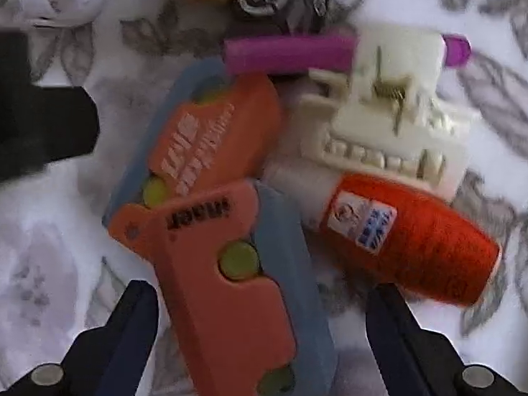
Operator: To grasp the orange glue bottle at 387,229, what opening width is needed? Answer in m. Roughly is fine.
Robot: 0.03 metres
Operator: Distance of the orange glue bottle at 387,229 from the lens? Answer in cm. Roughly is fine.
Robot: 12 centimetres
